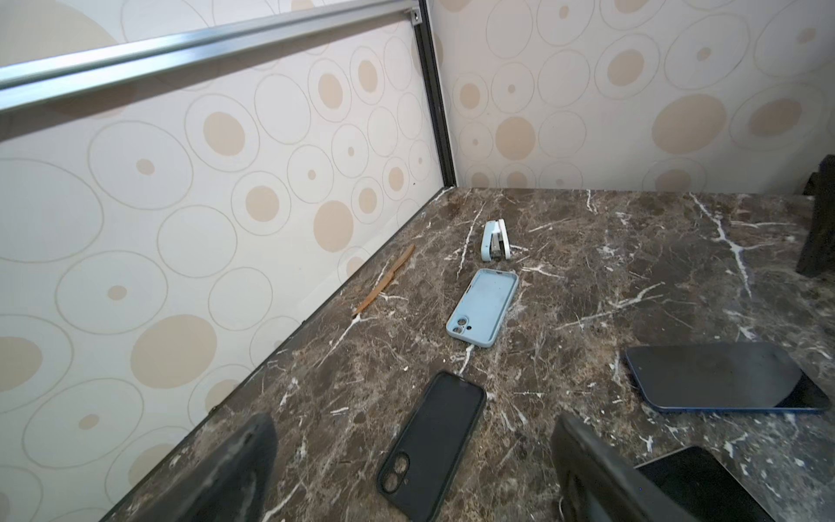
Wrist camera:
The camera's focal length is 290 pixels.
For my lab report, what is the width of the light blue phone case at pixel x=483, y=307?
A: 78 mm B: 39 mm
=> A
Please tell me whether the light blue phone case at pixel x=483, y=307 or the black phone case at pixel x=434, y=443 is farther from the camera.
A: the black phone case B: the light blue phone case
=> B
